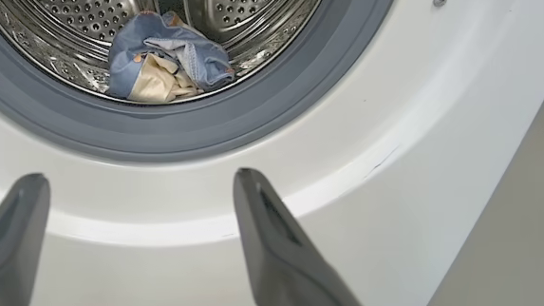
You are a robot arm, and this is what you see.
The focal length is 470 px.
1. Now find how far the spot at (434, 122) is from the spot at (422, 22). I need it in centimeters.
7.6 centimetres
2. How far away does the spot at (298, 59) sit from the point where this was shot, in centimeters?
35.3 centimetres
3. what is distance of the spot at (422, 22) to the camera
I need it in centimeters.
33.9 centimetres
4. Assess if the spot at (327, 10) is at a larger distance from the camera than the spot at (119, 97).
No
